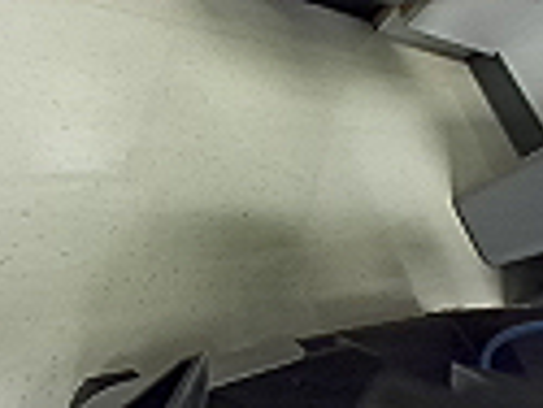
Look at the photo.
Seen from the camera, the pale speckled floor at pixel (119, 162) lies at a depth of six hundred thirty-eight millimetres.
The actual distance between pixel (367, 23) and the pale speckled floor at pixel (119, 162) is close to nine hundred eighty millimetres.
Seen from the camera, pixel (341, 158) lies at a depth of nine hundred eleven millimetres.
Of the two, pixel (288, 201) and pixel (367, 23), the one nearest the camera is pixel (288, 201).
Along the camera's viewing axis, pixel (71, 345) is four hundred ninety-six millimetres out.
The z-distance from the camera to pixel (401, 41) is one thousand three hundred forty-one millimetres.
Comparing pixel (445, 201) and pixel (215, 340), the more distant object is pixel (445, 201).
